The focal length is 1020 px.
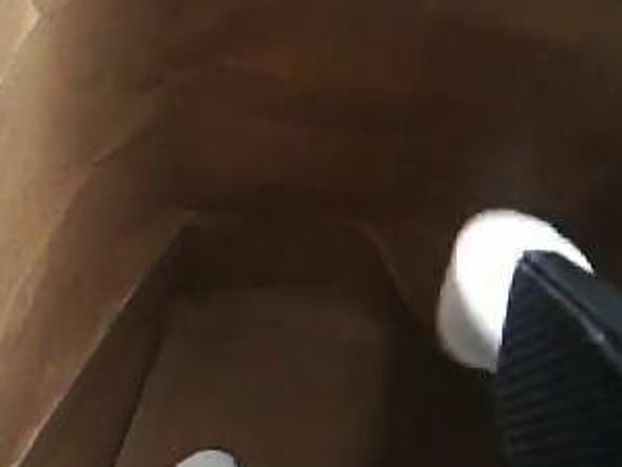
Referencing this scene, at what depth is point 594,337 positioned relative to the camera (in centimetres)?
10.0

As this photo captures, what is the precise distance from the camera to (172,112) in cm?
30.5

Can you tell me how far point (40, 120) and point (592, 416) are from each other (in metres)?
0.186

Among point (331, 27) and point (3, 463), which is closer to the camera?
point (331, 27)

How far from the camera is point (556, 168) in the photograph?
0.286m

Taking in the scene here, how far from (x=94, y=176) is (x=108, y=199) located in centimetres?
2.0

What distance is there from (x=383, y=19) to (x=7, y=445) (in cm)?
16.8

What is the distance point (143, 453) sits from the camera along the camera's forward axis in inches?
15.43

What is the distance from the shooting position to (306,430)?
0.400 meters

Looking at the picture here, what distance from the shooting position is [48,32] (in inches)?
9.40

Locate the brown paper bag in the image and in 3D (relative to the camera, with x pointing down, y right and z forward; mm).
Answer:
(238, 110), at (-37, -22, 304)

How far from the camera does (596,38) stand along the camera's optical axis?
0.235m

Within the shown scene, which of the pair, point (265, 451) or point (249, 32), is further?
point (265, 451)

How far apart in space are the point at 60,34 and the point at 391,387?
21.7 centimetres

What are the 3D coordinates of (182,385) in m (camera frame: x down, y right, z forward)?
(0.059, -0.050, 0.406)

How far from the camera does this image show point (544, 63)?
0.819 ft

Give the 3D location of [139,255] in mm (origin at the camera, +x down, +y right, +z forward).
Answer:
(8, -62, 367)

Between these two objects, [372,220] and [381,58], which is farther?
[372,220]
